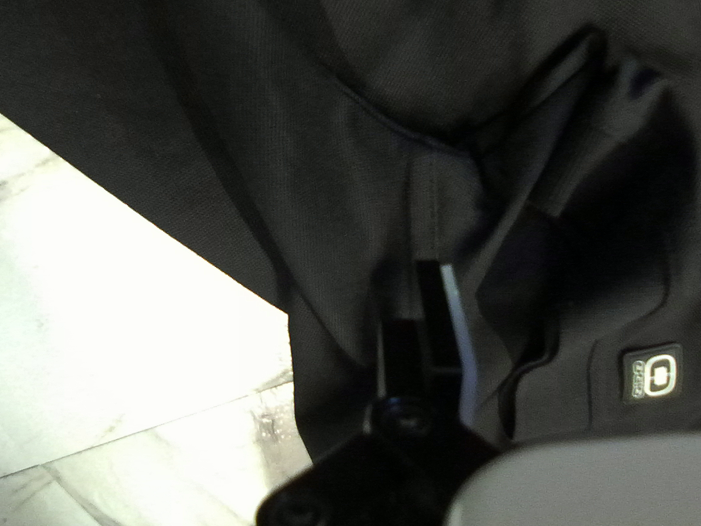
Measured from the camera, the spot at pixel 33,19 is 0.18 m away.
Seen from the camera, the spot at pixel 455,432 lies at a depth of 0.10 m.
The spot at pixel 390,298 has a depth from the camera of 0.21 m.
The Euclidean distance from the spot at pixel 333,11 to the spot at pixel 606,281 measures 0.11 m.
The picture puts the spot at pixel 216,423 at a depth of 0.27 m.
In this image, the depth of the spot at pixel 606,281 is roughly 0.20 m.
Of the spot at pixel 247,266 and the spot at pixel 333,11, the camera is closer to the spot at pixel 333,11.
